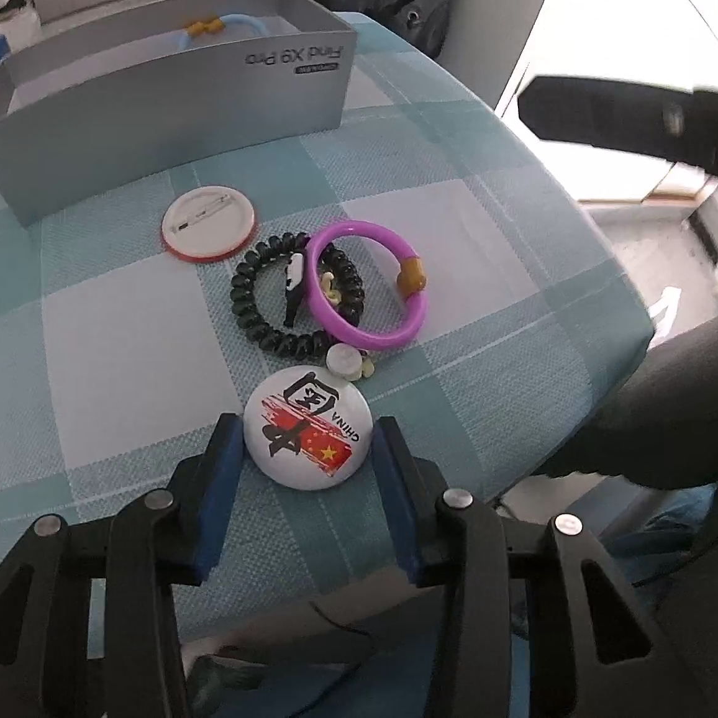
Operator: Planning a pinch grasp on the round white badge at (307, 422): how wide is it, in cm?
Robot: 4.2 centimeters
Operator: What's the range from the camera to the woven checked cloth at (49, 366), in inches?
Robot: 5.0 inches
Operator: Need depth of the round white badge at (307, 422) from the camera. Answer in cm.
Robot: 12.0 centimeters
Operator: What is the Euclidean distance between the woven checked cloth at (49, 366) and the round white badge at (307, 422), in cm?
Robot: 10.3 centimeters
